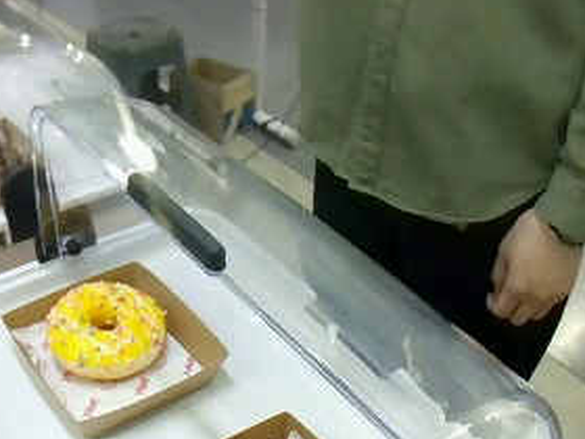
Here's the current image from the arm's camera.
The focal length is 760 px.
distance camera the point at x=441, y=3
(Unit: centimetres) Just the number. 60.9
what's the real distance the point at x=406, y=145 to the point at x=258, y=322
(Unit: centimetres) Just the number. 22.4
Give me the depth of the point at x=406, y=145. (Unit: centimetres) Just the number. 70.6
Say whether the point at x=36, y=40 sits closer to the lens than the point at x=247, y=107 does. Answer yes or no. Yes.
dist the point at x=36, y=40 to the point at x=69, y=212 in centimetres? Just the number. 16.4
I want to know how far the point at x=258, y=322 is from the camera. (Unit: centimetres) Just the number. 61.7
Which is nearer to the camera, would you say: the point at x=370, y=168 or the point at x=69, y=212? point at x=69, y=212
